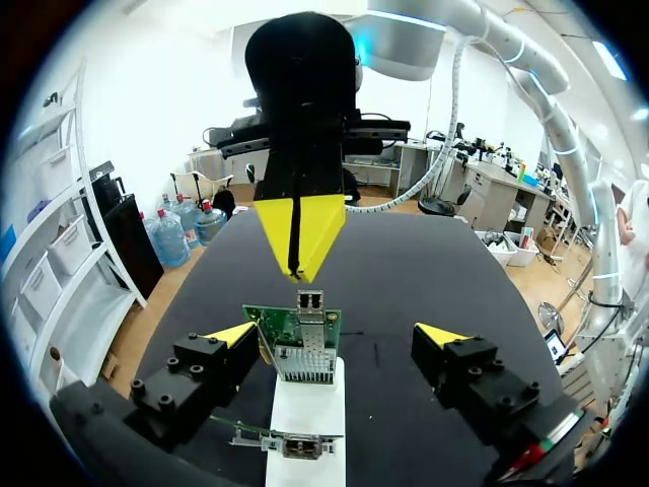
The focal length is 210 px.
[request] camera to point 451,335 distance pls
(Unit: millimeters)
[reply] 85
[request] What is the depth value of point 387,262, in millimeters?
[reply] 410
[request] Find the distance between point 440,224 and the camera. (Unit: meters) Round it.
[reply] 0.54
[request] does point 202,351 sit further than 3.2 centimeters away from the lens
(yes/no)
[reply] Yes.
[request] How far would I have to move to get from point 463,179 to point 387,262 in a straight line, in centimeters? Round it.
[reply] 194
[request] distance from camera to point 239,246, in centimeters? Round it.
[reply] 44
